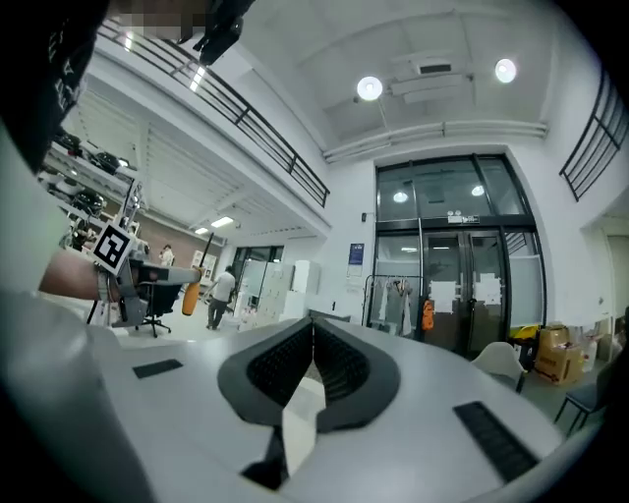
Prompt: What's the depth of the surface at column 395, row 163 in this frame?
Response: 340.6cm

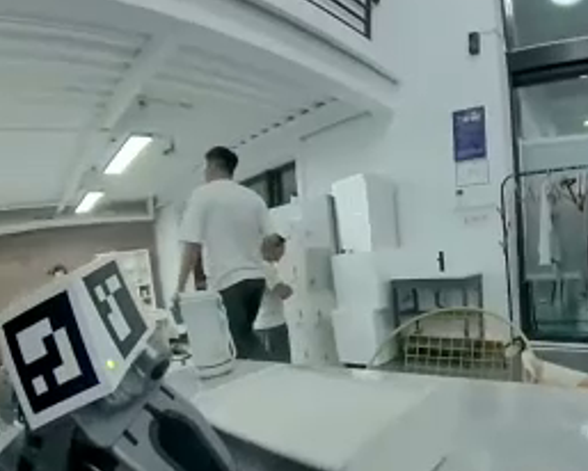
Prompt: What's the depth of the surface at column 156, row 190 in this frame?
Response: 679.7cm

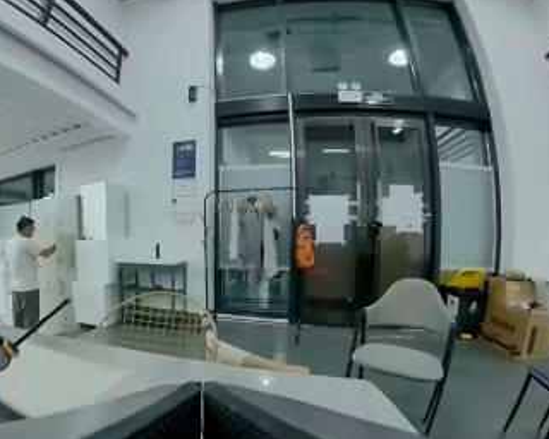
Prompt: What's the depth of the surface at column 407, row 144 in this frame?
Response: 310.7cm

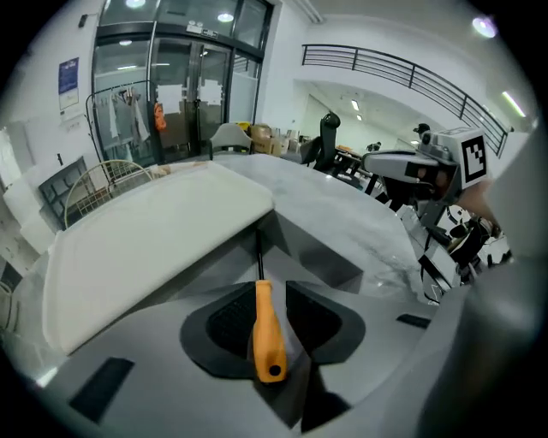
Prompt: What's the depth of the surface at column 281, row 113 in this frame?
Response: 332.3cm

